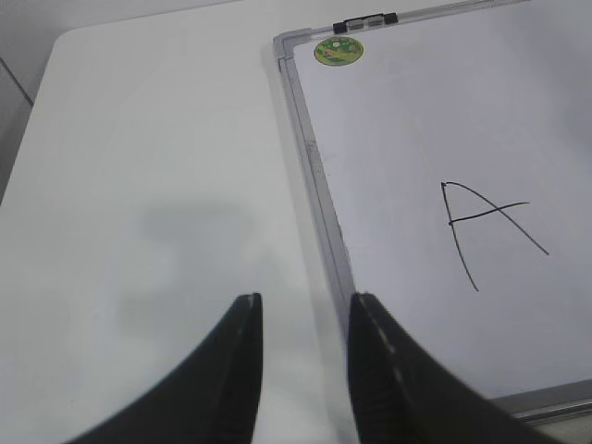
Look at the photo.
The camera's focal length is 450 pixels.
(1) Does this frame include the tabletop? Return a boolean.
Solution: true
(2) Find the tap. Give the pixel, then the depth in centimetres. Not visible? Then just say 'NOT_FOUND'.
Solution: NOT_FOUND
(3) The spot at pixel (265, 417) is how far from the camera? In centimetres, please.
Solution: From the lens, the spot at pixel (265, 417) is about 30.9cm away.
